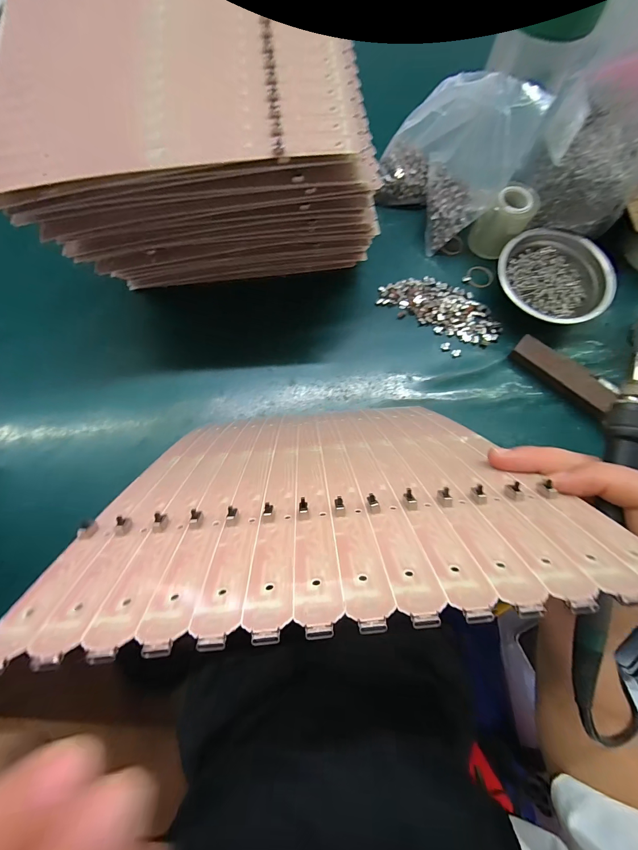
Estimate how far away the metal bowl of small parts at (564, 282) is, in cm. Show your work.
Edge pixels: (497, 276), (617, 276)
Actual size ~ 14.5 cm
Apparent size = 617 - 497 = 120 px
Focal length ~ 340 px
Depth = focal length * actual size / apparent size = 340 * 14.5 / 120 = 41.1 cm
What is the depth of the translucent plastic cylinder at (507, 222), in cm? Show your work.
Edge pixels: (532, 188), (475, 255)
Actual size ~ 10.9 cm
Apparent size = sqrt((532 - 475)**2 + (255 - 188)**2) = 88 px
Depth = focal length * actual size / apparent size = 340 * 10.9 / 88 = 42.1 cm
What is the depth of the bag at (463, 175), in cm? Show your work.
Edge pixels: (548, 93), (425, 253)
Actual size ~ 23.6 cm
Apparent size = sqrt((548 - 425)**2 + (253 - 93)**2) = 202 px
Depth = focal length * actual size / apparent size = 340 * 23.6 / 202 = 39.7 cm
